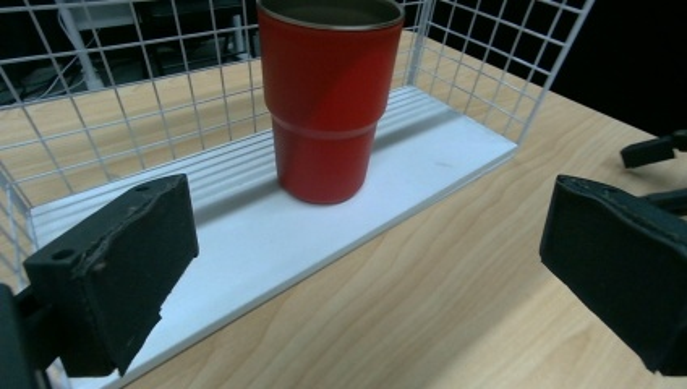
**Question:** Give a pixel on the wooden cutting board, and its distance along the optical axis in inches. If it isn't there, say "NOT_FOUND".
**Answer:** NOT_FOUND

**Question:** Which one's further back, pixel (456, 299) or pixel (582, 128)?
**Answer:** Pixel (582, 128) is deeper.

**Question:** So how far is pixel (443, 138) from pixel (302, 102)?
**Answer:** The distance is about 7.8 in.

